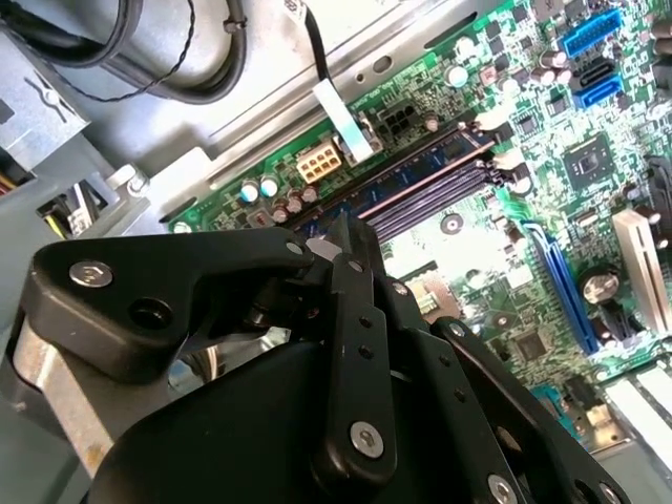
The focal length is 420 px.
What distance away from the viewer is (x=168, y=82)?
187 mm

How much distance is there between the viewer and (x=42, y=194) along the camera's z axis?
155 mm

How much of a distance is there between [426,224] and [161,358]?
17.2 cm

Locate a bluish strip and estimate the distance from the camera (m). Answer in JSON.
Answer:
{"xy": [410, 173], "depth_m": 0.177}

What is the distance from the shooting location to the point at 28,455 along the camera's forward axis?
202 millimetres

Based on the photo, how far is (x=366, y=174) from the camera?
0.198m

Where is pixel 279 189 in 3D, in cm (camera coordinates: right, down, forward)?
(-2.7, -3.0, 20.3)

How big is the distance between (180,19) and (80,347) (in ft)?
0.551

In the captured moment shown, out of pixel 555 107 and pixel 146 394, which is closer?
pixel 146 394

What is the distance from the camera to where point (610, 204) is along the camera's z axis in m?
0.217

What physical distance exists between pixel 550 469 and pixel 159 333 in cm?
7.8

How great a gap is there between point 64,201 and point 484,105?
0.639 ft

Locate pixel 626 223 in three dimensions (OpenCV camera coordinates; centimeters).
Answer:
(14.9, -1.4, 21.1)

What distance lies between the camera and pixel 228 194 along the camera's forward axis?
0.206m

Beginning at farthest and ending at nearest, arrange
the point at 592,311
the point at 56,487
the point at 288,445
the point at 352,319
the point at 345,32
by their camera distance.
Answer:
the point at 592,311
the point at 56,487
the point at 345,32
the point at 352,319
the point at 288,445

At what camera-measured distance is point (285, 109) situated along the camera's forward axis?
19.8 centimetres

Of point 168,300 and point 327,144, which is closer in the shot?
point 168,300

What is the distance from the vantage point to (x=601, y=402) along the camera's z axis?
257mm
